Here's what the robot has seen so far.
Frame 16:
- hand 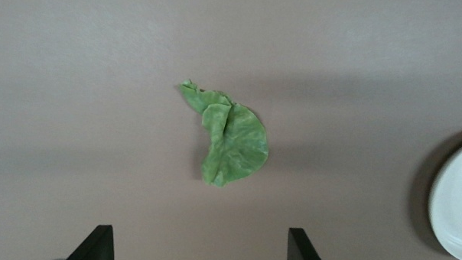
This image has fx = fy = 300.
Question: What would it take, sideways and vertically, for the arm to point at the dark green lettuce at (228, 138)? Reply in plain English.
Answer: The lateral and vertical move bringing the gripper in line with the dark green lettuce at (228, 138) is 22 millimeters to the right and 33 millimeters up.

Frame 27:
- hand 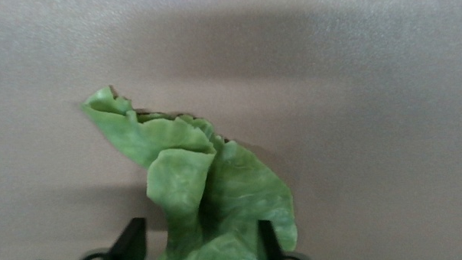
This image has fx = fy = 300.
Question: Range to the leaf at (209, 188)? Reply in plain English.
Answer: Looking through the camera, the leaf at (209, 188) is about 155 millimeters away.

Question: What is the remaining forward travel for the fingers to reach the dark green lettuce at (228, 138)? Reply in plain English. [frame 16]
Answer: The approach depth from the fingertips to the dark green lettuce at (228, 138) is about 219 millimeters.

